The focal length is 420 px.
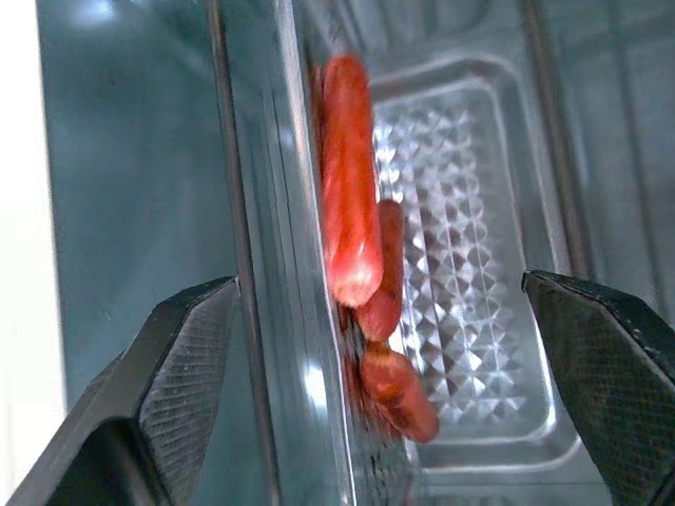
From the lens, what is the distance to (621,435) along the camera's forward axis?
6.7 cm

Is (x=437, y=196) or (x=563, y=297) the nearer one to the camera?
(x=563, y=297)

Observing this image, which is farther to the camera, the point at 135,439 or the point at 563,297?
the point at 563,297

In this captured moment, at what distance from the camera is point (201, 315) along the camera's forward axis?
0.08 meters

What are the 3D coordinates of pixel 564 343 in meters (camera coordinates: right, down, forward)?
(0.048, 0.018, 0.085)

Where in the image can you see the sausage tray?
[474,264]

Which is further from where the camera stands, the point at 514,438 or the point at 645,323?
the point at 514,438

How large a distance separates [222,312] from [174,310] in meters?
0.01

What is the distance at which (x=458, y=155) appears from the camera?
0.962ft

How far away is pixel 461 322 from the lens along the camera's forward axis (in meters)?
0.28

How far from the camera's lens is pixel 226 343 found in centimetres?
9.2

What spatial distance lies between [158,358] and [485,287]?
25.5cm

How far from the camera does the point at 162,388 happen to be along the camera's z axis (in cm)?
6.2

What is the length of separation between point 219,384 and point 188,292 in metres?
0.02

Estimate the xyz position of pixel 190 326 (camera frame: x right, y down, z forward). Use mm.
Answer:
(-25, 13, 73)

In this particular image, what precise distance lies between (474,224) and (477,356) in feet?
0.30

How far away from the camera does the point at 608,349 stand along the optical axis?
0.230 feet

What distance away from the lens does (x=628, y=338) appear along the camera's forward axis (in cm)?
6.6
